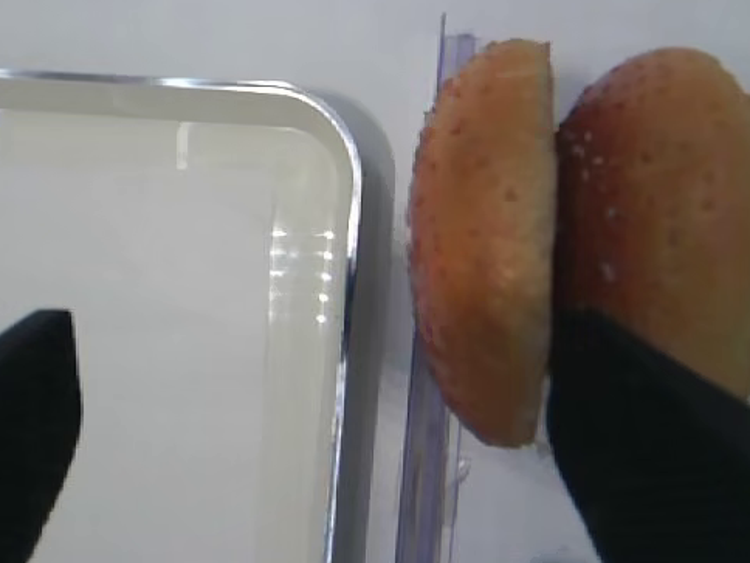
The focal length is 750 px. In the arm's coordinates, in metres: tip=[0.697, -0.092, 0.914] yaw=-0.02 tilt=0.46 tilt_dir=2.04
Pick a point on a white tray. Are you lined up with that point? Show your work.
White tray: at (335, 321)
Going straight down, the gripper lands at: (396, 289)
Offset right in the picture: about -0.020 m
Offset up in the picture: about -0.011 m
Picture right, in the arm's axes = (cos(yaw), sin(yaw)) = (cos(-0.02), sin(-0.02)) = (1.000, -0.020)
Picture up, in the arm's axes = (-sin(yaw), cos(yaw)) = (0.020, 1.000)
Move = offset right * picture right + offset up * picture up = -0.020 * (1.000, -0.020) + (-0.011) * (0.020, 1.000) = (-0.020, -0.011) m
Target = tip + move = (0.697, -0.092) + (-0.020, -0.011) = (0.677, -0.103) m
Length of the move = sqrt((-0.020)^2 + (-0.011)^2) = 0.023 m
Lined up (within 0.02 m)? 0.023 >= 0.02, so no
